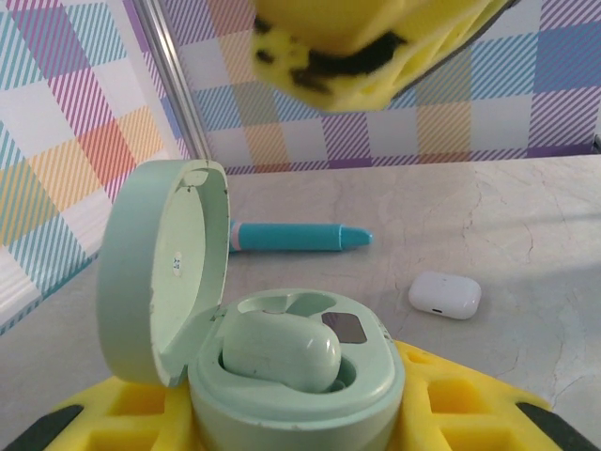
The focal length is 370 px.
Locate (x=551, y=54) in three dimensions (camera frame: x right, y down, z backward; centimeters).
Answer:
(37.6, -25.2, -53.5)

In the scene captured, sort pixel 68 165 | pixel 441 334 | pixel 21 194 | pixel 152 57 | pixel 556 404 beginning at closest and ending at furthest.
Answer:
pixel 556 404, pixel 441 334, pixel 21 194, pixel 68 165, pixel 152 57

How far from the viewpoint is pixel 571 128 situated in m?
0.573

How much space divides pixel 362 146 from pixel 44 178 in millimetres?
533

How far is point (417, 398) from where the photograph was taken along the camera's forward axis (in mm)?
61

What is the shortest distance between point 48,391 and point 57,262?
0.249 metres

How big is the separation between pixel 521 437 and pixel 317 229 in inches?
15.47

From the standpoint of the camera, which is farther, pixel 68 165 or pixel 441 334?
pixel 68 165

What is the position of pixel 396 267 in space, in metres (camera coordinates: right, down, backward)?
(0.111, 0.044, -0.403)

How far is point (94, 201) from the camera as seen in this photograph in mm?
608

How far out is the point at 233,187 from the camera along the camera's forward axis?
27.58 inches

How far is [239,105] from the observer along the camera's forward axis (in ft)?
2.491

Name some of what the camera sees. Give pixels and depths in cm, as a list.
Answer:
- teal pen (291, 238): 45.4 cm
- pale green charging case (291, 410): 5.2 cm

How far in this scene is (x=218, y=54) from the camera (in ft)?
2.349

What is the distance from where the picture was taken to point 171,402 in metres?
0.061

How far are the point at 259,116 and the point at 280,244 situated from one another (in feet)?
1.280

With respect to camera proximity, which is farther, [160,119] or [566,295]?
[160,119]

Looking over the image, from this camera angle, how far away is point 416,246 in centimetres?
42.5
